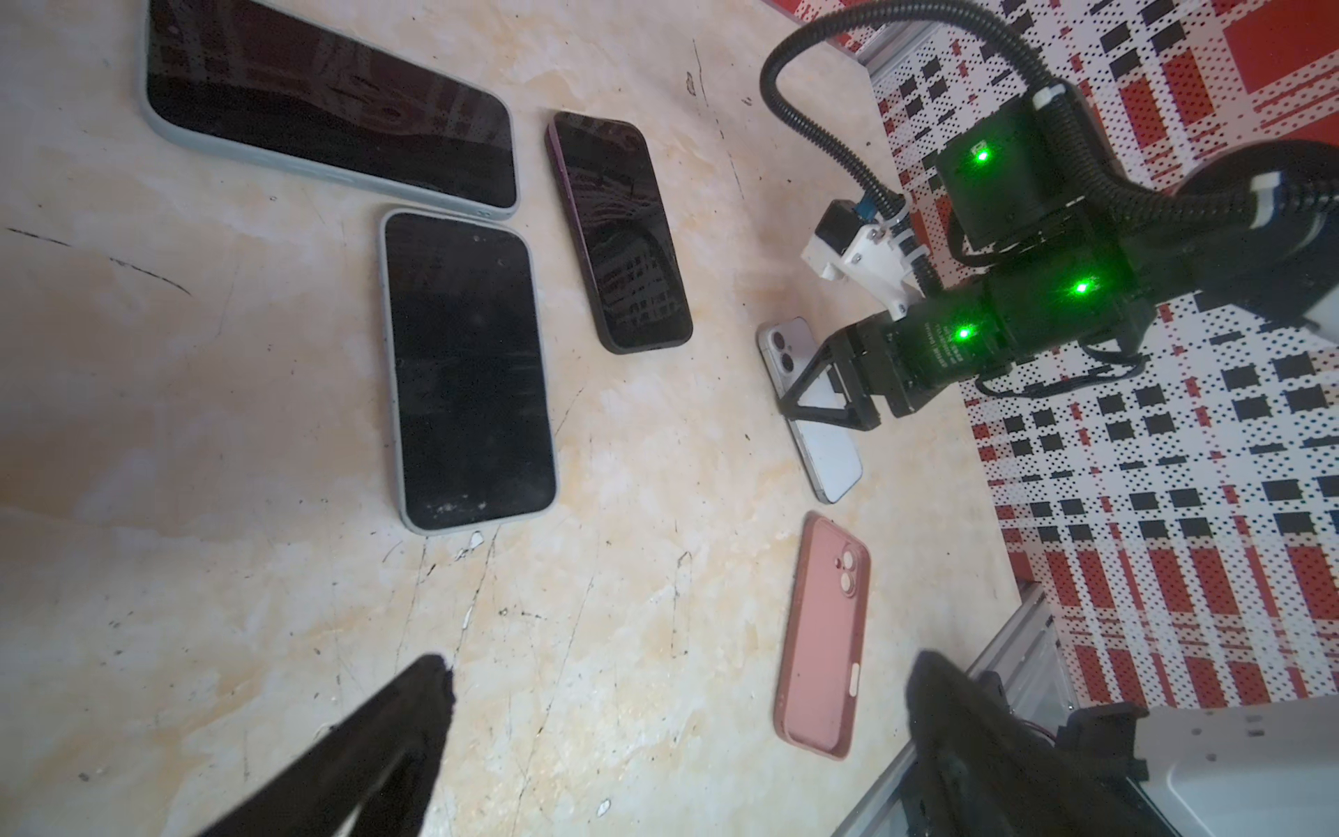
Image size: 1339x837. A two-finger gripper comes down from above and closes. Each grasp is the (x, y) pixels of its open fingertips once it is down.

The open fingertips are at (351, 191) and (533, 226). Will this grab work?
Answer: No

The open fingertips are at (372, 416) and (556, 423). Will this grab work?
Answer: Yes

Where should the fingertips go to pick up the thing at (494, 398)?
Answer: [[365, 370], [552, 370]]

